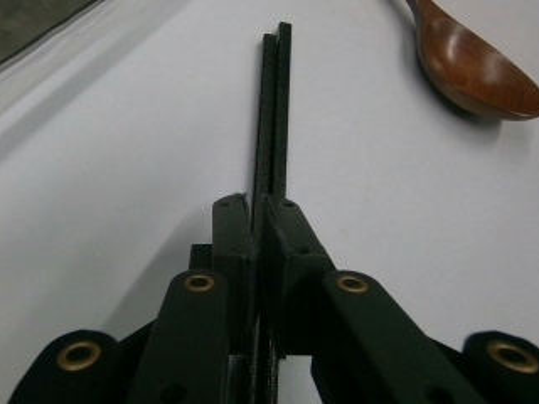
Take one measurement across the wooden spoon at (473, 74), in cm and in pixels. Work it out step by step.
Actual size ~ 6.2 cm
Opposite edges: (416, 31), (530, 118)
Size in pixels = sqrt((530 - 416)**2 + (118 - 31)**2) = 143 px
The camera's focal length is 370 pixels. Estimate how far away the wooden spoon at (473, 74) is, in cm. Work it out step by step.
Distance = focal length * actual size / size in pixels = 370 * 6.2 / 143 = 16.0 cm
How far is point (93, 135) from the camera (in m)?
0.136
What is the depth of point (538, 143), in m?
0.162
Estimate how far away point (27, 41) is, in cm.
14.6
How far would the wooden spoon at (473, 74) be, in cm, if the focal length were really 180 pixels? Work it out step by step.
Distance = focal length * actual size / size in pixels = 180 * 6.2 / 143 = 7.8 cm
